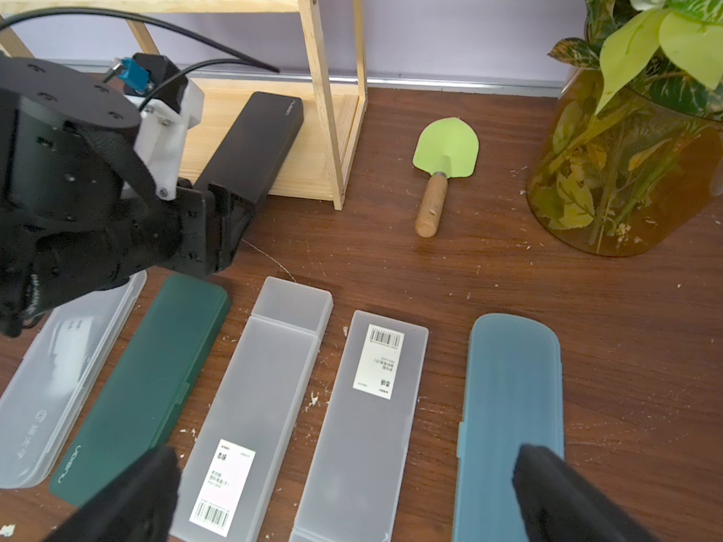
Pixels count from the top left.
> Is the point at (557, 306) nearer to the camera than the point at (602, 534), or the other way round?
It looks like the point at (602, 534) is nearer.
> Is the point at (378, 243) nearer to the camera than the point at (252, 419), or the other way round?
It looks like the point at (252, 419) is nearer.
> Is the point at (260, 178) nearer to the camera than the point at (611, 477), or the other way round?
It looks like the point at (611, 477) is nearer.
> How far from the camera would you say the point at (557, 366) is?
Its depth is about 32.9 cm.
